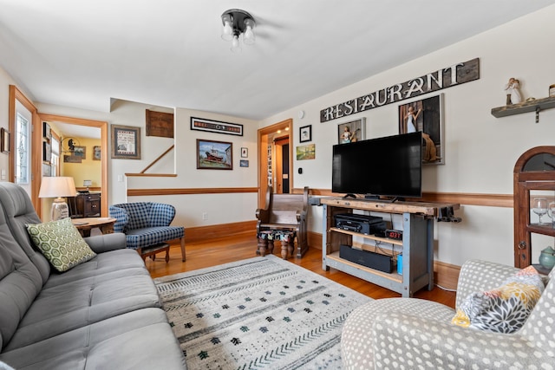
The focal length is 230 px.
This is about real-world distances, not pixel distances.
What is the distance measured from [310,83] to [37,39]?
2582 mm

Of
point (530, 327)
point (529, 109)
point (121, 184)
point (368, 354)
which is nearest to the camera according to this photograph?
point (530, 327)

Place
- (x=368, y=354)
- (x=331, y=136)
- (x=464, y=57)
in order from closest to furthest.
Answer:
(x=368, y=354) < (x=464, y=57) < (x=331, y=136)

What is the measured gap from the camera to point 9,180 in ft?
8.32

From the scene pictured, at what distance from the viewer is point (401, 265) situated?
2090 mm

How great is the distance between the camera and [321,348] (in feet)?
4.47

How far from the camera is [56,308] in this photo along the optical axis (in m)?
1.10

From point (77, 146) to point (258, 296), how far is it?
6823mm

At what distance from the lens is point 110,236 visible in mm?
2064

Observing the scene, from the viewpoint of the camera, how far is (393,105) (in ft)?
8.32

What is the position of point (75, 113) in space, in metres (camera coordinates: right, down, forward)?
(-3.19, -1.12, 3.70)

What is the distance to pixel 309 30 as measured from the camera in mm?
1857

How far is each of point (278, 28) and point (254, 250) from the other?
8.72ft

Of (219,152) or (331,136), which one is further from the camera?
(219,152)

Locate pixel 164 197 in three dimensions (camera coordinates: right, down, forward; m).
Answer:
(-1.83, 0.21, 3.77)

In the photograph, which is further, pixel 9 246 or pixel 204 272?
pixel 204 272

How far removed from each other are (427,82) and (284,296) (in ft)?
7.83

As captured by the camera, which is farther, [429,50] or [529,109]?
[429,50]

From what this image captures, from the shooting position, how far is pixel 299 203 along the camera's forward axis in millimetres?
3488

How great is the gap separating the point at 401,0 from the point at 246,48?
1232 millimetres

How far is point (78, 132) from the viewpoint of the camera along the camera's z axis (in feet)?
18.0

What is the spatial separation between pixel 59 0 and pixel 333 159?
2.56 meters

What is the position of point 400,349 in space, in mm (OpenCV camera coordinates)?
(343, 460, 653)
